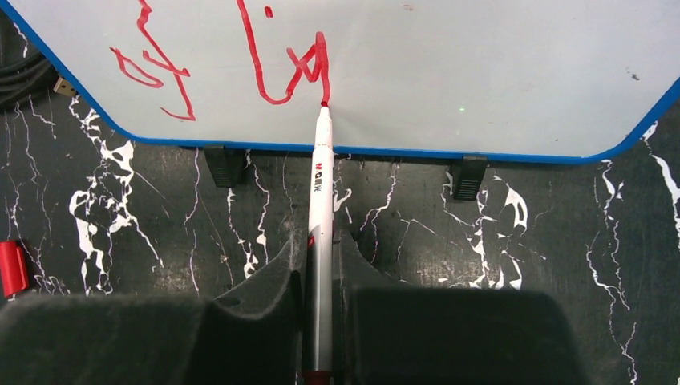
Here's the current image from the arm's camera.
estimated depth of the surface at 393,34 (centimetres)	14.1
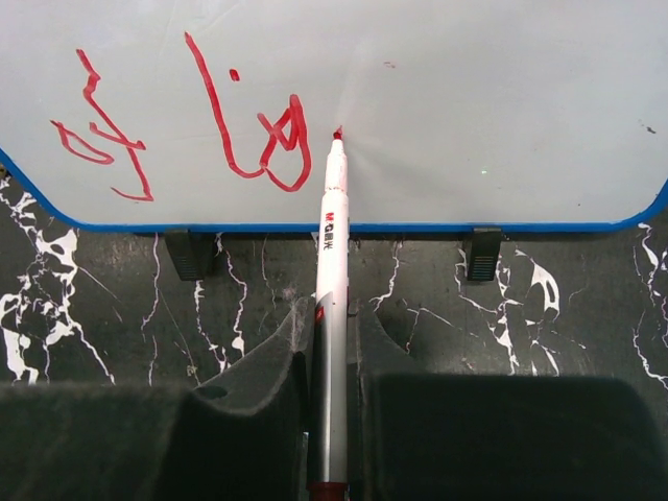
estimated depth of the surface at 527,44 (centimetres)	14.3
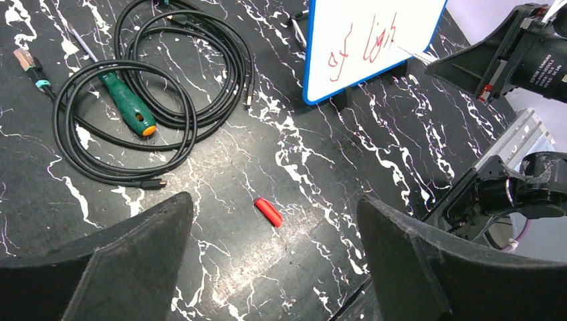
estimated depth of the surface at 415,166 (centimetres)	47.9
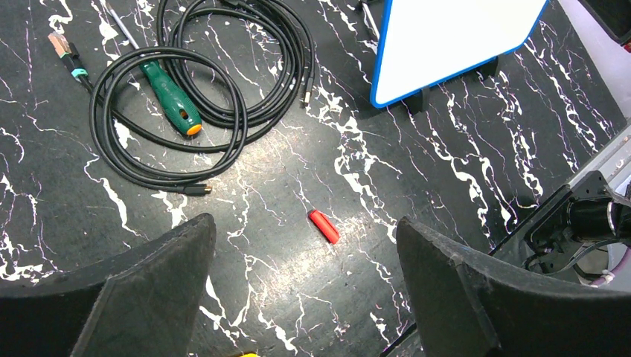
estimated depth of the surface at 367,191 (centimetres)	38.6
